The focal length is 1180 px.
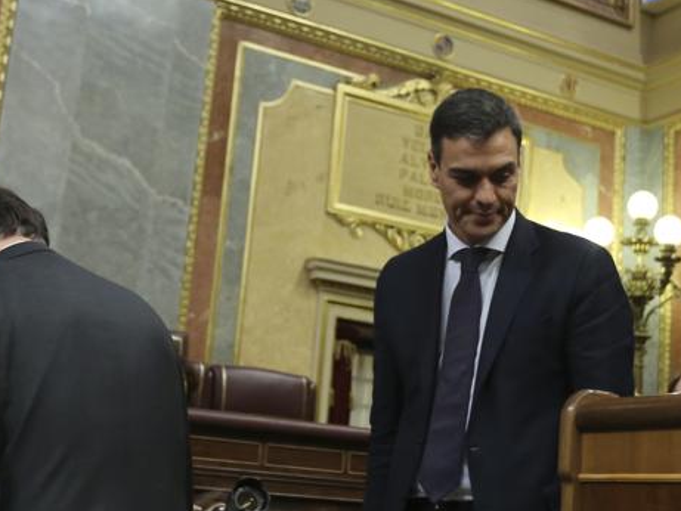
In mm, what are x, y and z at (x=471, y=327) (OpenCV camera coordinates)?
(211, 114, 1866)

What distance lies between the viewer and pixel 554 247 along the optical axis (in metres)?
1.88

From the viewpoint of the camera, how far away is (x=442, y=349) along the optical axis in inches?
74.5

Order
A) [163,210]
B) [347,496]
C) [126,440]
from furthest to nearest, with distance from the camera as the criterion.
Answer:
[163,210] > [347,496] > [126,440]

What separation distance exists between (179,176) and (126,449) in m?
6.60

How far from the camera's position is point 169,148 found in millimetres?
8081

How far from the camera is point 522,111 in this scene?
31.1 ft

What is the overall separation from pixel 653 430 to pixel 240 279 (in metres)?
6.88

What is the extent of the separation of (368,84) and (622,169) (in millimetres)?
2459

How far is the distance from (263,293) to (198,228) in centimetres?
63

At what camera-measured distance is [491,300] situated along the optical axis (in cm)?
186

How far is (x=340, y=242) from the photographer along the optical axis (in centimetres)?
871

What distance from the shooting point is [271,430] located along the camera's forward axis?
4652 mm

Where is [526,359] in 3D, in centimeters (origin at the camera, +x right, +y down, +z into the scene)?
(29, 16, 180)

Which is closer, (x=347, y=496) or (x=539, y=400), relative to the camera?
(x=539, y=400)

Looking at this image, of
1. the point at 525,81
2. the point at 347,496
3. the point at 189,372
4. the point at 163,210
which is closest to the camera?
the point at 347,496

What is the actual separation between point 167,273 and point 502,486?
20.7 feet

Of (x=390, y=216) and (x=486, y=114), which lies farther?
(x=390, y=216)

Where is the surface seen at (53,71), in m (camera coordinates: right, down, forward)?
(-1.70, -1.10, 7.35)

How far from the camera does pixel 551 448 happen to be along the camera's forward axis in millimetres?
1741

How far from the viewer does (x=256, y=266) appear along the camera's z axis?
8.34 metres

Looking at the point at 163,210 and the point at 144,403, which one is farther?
the point at 163,210

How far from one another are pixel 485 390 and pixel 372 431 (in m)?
0.28
